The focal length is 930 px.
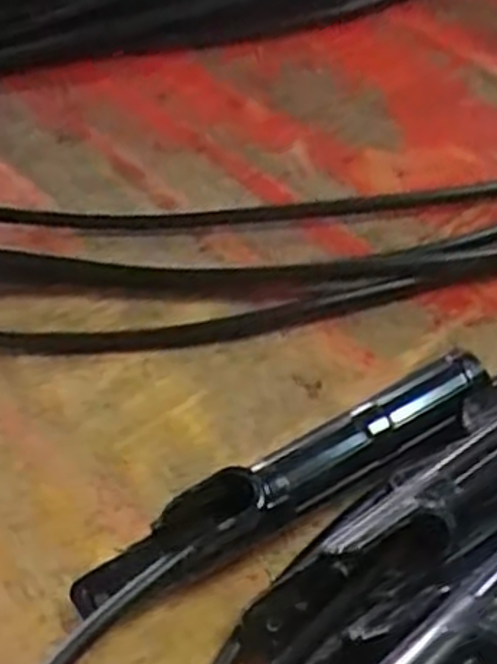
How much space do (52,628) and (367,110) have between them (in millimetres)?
342

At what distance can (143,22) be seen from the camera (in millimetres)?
650

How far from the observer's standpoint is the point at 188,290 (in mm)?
477

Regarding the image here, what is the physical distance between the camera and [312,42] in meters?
0.584

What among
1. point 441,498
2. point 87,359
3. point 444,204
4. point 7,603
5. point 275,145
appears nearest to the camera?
point 441,498

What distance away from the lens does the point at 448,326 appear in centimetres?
45.5

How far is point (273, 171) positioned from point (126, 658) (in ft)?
0.980

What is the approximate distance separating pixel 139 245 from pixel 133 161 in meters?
0.058

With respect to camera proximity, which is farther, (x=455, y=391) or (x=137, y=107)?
(x=137, y=107)

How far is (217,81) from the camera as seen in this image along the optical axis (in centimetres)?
58.2

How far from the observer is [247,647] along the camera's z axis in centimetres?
33.7

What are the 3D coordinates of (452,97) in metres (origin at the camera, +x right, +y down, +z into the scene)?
(0.118, -0.132, 0.564)

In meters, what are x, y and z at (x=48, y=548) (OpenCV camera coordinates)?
(-0.084, 0.091, 0.386)

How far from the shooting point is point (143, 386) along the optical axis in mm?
445

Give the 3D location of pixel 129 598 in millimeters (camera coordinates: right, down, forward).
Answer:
(-45, 100, 344)

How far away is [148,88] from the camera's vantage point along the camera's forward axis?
59.2cm

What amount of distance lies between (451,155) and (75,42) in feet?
0.868

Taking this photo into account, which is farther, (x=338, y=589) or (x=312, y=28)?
(x=312, y=28)

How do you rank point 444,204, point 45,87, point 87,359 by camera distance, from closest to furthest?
point 87,359, point 444,204, point 45,87

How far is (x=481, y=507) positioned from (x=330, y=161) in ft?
0.876

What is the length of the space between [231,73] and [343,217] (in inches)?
5.36

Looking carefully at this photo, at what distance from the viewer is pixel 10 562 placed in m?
0.382

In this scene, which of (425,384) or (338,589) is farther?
(425,384)
